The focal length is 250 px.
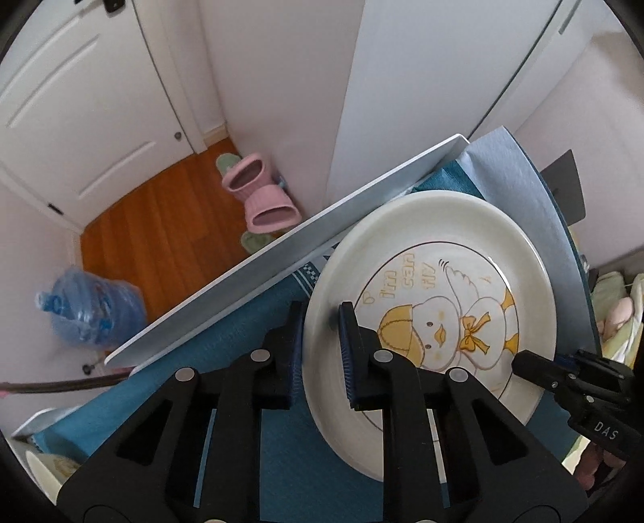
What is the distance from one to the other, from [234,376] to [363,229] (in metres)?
0.085

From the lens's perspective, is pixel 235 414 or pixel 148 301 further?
pixel 148 301

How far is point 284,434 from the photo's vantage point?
0.123 meters

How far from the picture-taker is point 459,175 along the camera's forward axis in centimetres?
16.6

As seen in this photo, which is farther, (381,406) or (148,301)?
(148,301)

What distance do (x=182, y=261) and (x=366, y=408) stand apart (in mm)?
981

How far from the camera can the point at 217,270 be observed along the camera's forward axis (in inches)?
34.09

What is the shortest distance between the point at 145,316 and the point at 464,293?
1048 millimetres

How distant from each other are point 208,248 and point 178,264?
142mm

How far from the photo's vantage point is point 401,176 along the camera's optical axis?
0.455 ft

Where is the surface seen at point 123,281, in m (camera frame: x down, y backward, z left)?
(0.112, -0.801, 0.859)

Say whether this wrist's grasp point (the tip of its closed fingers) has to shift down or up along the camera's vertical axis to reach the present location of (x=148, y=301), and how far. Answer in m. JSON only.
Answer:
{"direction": "down", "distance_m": 0.152}

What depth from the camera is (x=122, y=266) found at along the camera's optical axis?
0.819m

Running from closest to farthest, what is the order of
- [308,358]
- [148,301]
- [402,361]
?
1. [402,361]
2. [308,358]
3. [148,301]

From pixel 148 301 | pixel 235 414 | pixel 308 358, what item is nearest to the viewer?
pixel 235 414

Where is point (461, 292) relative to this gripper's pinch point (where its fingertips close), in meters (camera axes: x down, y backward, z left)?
(-0.012, -0.004, -0.086)

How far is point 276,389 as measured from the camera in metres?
0.063

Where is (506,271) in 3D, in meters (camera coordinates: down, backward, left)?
(0.011, -0.133, -0.124)

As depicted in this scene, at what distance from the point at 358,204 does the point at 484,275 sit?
0.312 ft

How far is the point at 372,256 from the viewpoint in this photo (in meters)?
0.126

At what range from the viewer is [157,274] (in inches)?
32.76

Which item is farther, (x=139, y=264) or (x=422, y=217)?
(x=139, y=264)

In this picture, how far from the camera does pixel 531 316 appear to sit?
0.393ft

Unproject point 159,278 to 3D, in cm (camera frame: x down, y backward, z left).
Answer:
(9.2, -82.9, 65.1)

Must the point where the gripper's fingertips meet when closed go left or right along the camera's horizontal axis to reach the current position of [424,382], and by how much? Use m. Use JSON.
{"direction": "right", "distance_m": 0.032}

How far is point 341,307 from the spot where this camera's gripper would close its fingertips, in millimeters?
29

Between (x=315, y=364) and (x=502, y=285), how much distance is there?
132 millimetres
